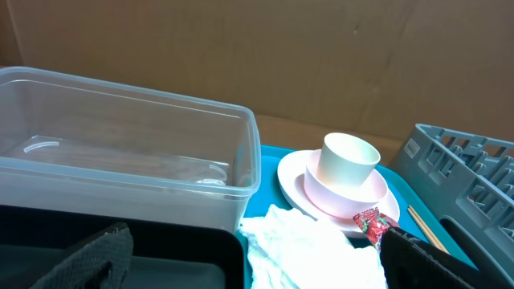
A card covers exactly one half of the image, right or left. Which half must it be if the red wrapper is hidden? right
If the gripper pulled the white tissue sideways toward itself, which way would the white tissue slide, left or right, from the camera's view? left
